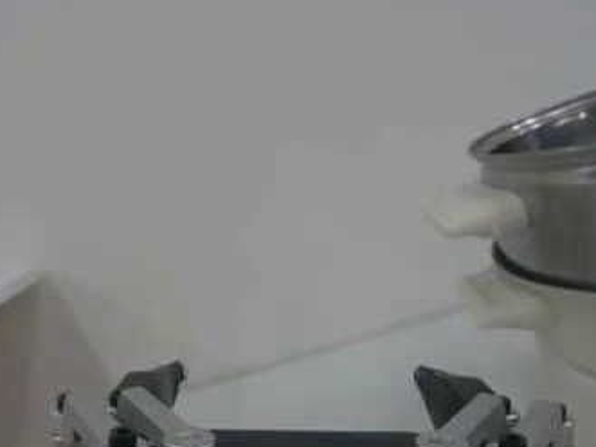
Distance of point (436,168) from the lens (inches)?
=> The depth is 28.3 in.
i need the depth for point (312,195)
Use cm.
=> It's roughly 72.5 cm from the lens.
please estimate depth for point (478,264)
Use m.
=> It's roughly 0.736 m from the lens.
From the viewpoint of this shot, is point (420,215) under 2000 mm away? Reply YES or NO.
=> YES
